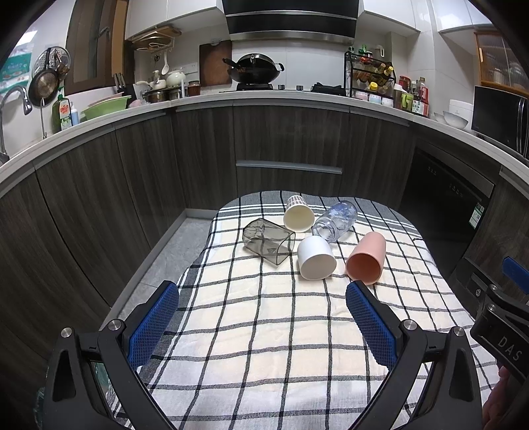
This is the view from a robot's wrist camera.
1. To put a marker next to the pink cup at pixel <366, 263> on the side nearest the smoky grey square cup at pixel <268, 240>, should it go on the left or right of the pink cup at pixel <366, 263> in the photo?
Left
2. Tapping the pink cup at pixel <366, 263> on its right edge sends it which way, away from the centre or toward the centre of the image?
Toward the centre
